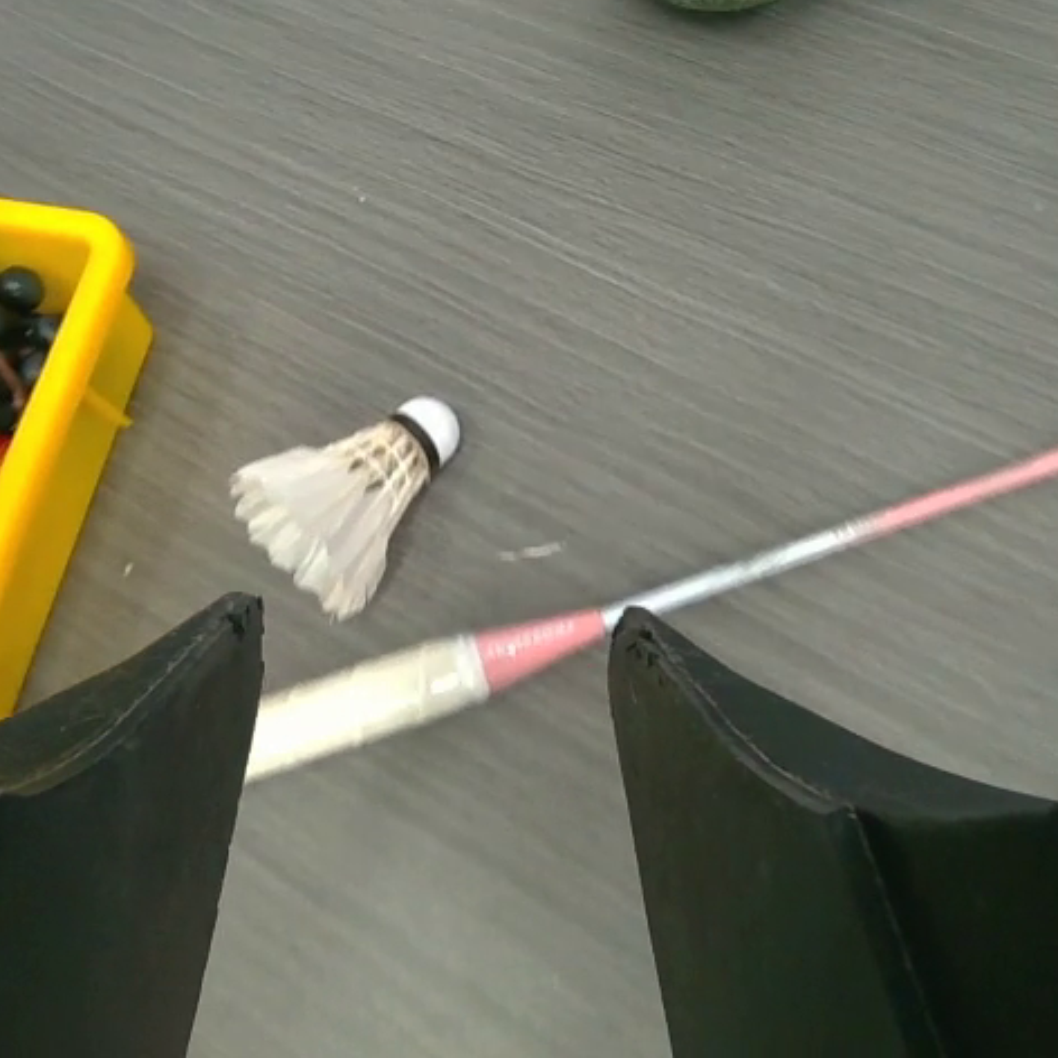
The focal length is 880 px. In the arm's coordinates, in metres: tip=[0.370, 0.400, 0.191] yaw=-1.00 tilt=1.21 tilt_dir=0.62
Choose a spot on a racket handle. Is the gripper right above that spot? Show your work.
Racket handle: pixel (382, 698)
Where the gripper would land: (507, 728)
Gap right in the image ≈ -0.040 m
Gap up in the image ≈ 0.008 m
Image right, in the arm's axes = (cos(yaw), sin(yaw)) = (cos(-1.00), sin(-1.00)) = (0.540, -0.841)
Image up, in the arm's axes = (-sin(yaw), cos(yaw)) = (0.841, 0.540)
Move = gap right · image right + gap up · image up = -0.040 · (0.540, -0.841) + 0.008 · (0.841, 0.540) = (-0.015, 0.038) m
New position = tip + move = (0.370, 0.400) + (-0.015, 0.038) = (0.355, 0.438) m
Length of the move = √((-0.015)² + 0.038²) = 0.041 m
Lined up (within 0.02 m)? 0.041 ≥ 0.02, so no
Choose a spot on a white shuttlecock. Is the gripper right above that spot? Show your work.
White shuttlecock: pixel (321, 509)
Where the gripper would land: (507, 728)
Gap right in the image ≈ -0.054 m
Gap up in the image ≈ 0.064 m
Image right, in the arm's axes = (cos(yaw), sin(yaw)) = (cos(-1.00), sin(-1.00)) = (0.540, -0.841)
Image up, in the arm's axes = (-sin(yaw), cos(yaw)) = (0.841, 0.540)
Move = gap right · image right + gap up · image up = -0.054 · (0.540, -0.841) + 0.064 · (0.841, 0.540) = (0.025, 0.080) m
New position = tip + move = (0.370, 0.400) + (0.025, 0.080) = (0.395, 0.480) m
Length of the move = √(0.025² + 0.080²) = 0.084 m
Lined up (within 0.02 m)? 0.084 ≥ 0.02, so no
